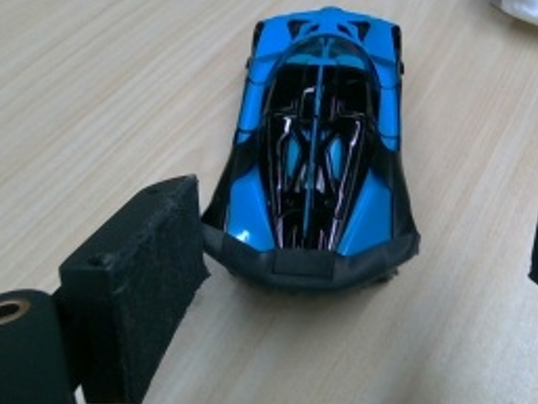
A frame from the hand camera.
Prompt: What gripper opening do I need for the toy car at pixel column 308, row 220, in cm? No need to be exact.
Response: 6 cm.

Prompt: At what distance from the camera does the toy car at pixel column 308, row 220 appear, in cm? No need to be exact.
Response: 14 cm.

